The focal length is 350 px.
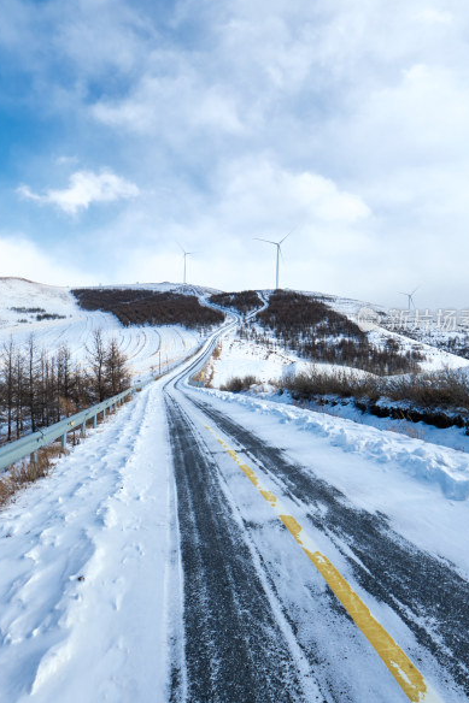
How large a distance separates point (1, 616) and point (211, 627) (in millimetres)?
1589

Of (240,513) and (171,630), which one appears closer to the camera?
(171,630)

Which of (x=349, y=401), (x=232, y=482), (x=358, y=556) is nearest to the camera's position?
(x=358, y=556)

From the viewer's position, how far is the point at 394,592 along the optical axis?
2.94 meters

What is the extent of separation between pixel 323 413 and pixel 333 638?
32.3ft

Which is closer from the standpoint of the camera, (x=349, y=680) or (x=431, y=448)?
(x=349, y=680)

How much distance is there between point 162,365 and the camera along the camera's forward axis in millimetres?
49498

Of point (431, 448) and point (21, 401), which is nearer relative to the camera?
point (431, 448)

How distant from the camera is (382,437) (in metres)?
7.42

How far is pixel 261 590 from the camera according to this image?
10.0ft

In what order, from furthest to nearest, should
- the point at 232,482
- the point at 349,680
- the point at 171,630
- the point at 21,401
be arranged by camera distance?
1. the point at 21,401
2. the point at 232,482
3. the point at 171,630
4. the point at 349,680

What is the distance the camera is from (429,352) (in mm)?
56823

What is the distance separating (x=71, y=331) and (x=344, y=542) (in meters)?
80.9

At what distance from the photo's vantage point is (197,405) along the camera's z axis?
15858 millimetres

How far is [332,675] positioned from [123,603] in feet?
5.17

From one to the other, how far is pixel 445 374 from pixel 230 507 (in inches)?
322

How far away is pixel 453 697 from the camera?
6.74ft

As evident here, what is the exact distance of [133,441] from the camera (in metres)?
8.66

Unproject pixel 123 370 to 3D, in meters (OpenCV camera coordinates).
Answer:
(-11.42, 1.88, 36.47)

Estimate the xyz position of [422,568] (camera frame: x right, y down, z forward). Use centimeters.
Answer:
(160, 185, 325)

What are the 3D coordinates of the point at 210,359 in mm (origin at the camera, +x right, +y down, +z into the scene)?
(-3107, 946, 45408)

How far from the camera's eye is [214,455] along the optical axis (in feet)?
23.4

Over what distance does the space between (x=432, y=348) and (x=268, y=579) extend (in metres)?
67.0
